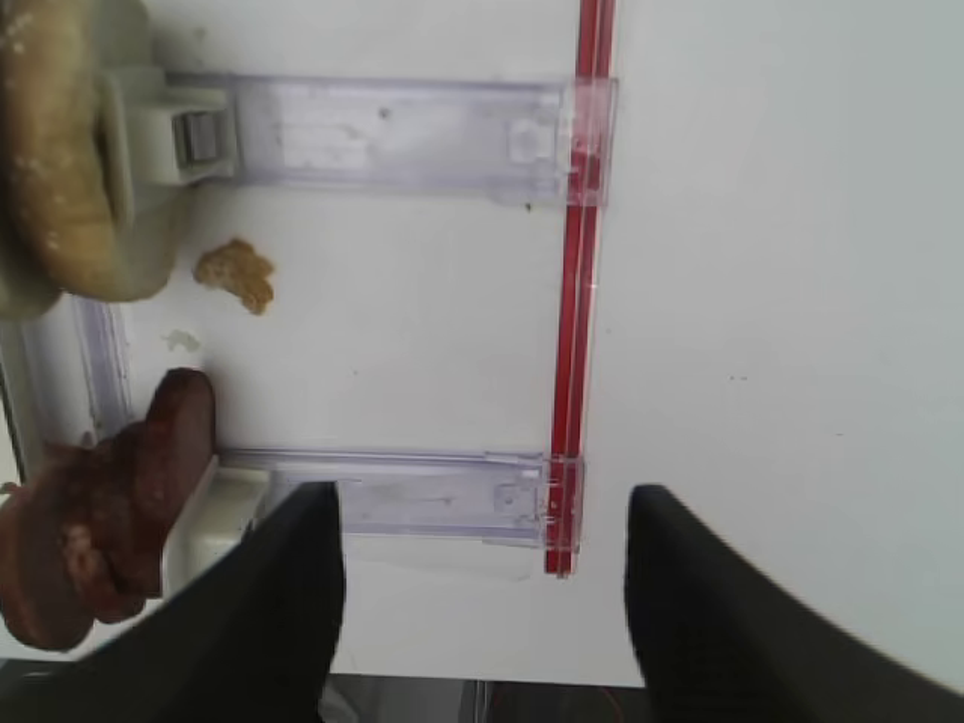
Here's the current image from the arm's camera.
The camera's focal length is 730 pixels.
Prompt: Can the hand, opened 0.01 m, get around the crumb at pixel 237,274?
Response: No

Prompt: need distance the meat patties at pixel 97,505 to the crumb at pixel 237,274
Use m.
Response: About 0.082 m.

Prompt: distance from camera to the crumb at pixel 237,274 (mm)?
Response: The camera is 246 mm from the crumb at pixel 237,274.

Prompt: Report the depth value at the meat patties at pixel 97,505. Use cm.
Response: Approximately 22.2 cm.

